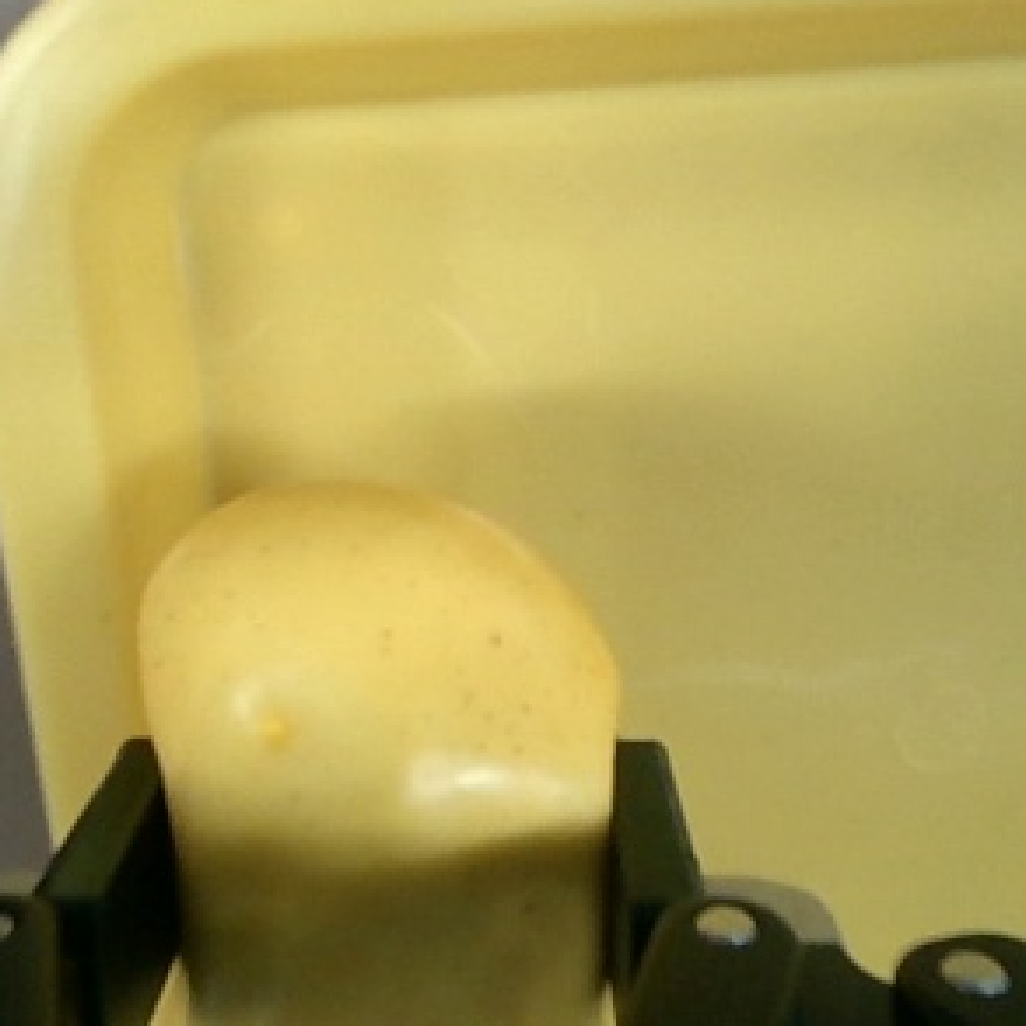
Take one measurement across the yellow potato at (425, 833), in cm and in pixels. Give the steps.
Physical span ~ 4.3 cm
Opposite edges: (176, 833), (607, 833)
Span in pixels = 607 - 176 = 431 px
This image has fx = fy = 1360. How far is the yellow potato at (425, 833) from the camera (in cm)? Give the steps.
Depth = focal length * physical span / span in pixels = 1360 * 4.3 / 431 = 13.6 cm
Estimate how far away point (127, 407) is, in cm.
18.9
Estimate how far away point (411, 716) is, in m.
0.129
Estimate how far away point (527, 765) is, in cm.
13.2
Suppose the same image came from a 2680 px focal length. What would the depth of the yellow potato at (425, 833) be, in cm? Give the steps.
Depth = focal length * physical span / span in pixels = 2680 * 4.3 / 431 = 26.7 cm
